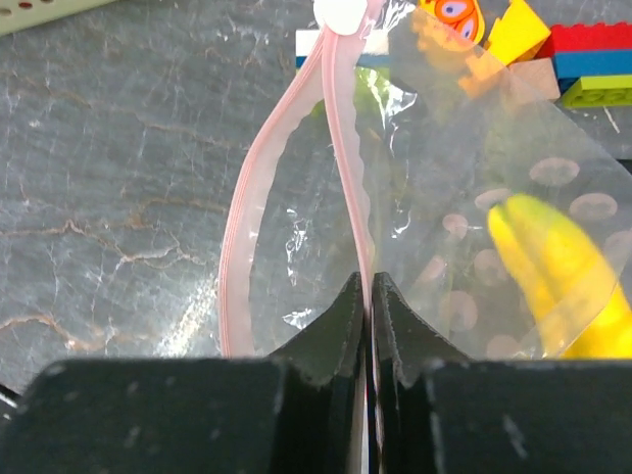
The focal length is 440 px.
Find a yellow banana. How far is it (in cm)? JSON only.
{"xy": [567, 280], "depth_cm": 30.1}
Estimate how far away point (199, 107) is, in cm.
32.4
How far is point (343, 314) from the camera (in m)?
0.103
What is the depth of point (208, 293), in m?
0.305
